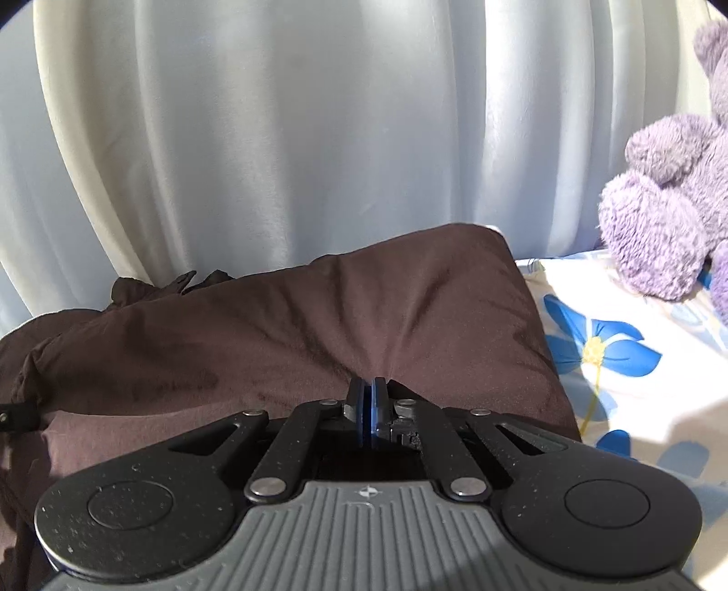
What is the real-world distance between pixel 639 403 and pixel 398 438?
6.31 inches

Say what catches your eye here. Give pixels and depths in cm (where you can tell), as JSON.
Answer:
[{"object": "flowered bedsheet", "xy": [637, 387], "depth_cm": 15.4}, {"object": "brown jacket", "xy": [319, 318]}]

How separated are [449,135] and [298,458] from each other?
1.062 feet

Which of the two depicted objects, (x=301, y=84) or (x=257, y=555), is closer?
(x=257, y=555)

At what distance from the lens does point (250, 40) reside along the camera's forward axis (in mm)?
218

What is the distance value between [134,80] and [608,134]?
517 mm

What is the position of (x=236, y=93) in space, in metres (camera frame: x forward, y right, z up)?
(0.249, -0.124, 0.203)

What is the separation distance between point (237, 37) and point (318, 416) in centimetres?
32.2

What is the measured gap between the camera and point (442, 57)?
9.68 inches

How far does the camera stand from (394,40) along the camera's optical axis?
0.767 ft

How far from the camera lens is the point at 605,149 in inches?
11.77

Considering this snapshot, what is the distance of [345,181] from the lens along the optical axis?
1.048 feet

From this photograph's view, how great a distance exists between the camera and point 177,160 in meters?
0.28

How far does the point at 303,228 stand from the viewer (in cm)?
34.7

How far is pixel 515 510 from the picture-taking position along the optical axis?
0.05m

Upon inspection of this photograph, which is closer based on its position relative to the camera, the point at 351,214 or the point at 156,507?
the point at 156,507

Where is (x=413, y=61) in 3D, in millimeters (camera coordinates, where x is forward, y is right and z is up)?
(248, 41, 231)
